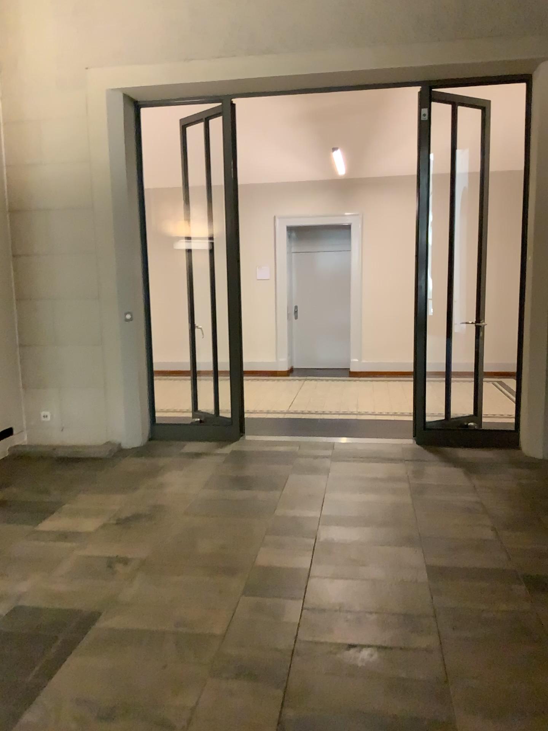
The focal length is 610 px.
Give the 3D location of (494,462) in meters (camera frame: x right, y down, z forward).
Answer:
(1.74, 0.83, 4.78)

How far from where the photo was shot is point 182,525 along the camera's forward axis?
3762mm

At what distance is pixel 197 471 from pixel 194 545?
1.31m

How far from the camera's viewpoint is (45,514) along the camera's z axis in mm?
3998

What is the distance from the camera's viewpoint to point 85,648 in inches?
101

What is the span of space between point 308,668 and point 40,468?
10.7ft

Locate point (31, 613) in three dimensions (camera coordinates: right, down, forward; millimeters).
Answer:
(-1122, 1191, 2820)

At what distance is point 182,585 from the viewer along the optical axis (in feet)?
9.97

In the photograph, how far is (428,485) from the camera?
4340 mm

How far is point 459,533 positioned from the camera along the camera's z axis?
11.6 feet

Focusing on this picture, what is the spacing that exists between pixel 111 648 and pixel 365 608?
1.13 meters

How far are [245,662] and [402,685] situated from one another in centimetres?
61

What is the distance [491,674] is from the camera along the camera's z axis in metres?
2.31

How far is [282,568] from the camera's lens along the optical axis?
10.5 feet

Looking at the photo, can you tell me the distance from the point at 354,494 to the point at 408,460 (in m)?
0.91

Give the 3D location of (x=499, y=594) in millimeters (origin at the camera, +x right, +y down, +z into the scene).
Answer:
(1072, 1118, 2871)

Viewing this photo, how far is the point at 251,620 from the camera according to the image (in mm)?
2719
